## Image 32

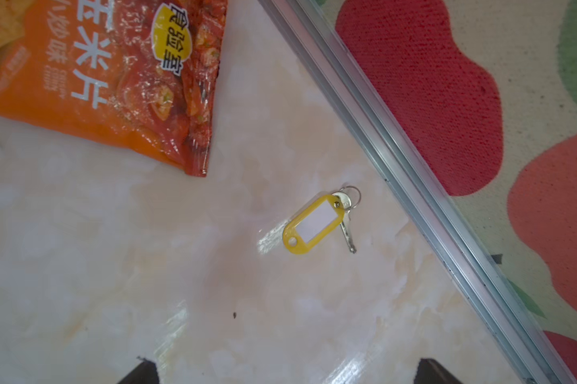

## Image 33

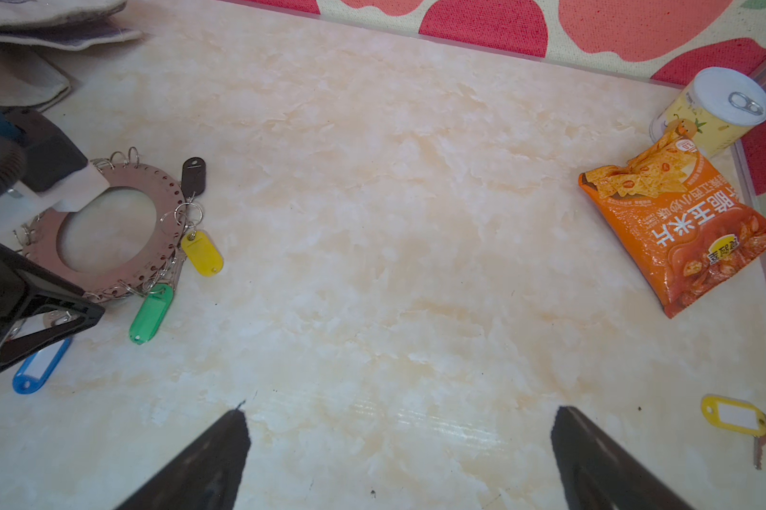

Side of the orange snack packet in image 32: left.
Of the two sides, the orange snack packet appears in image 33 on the right.
